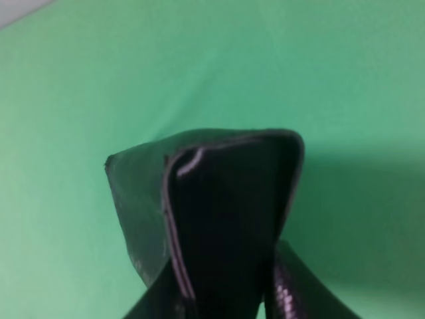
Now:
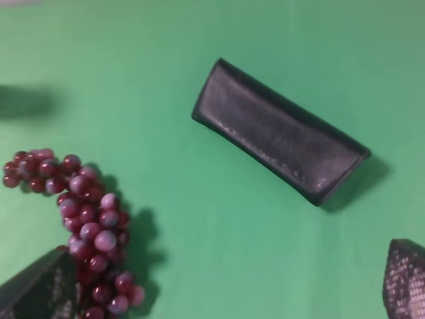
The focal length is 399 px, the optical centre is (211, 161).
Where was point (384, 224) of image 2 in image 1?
out of view
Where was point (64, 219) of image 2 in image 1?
out of view
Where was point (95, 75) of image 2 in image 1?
out of view
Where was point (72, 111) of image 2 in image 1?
out of view
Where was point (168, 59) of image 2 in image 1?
[72, 121]
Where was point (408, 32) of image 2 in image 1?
out of view
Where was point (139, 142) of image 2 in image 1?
[59, 282]
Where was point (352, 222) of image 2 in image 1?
out of view
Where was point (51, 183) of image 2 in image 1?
out of view
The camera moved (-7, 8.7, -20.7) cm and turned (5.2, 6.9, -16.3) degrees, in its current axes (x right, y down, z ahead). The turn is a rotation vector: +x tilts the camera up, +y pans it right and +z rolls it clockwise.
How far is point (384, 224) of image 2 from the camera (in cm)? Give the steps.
Same point in image 1: out of view, so can't triangulate
Estimated depth ≈ 36.9 cm
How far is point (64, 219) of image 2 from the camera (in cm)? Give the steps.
Same point in image 1: out of view, so can't triangulate
Estimated depth ≈ 40.6 cm
